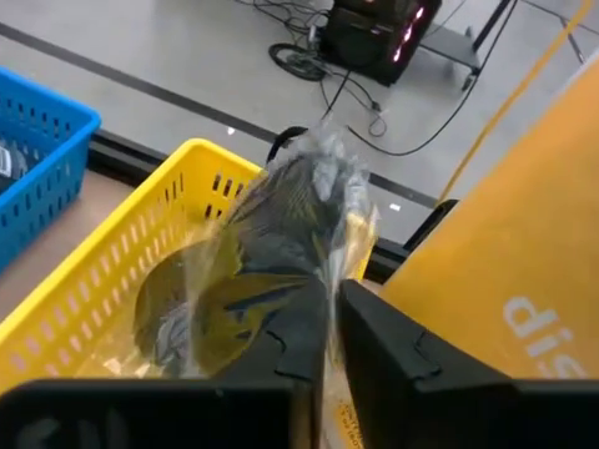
Operator: As seen in the photo, which lies farther from the camera: point x=487, y=40 or point x=196, y=206?
Robot: point x=487, y=40
Operator: Depth of point x=537, y=205 from the viewer? Report lengths in m. No need to be exact. Just the number.
Robot: 0.09
Operator: Give me the depth of point x=443, y=364. Report lengths in m. No need to be exact. Just the number.
Robot: 0.06
Operator: Figure out the depth difference between point x=316, y=85 and the closer point x=389, y=404
Report lengths in m. No need to be exact. Just the number.
Robot: 1.92
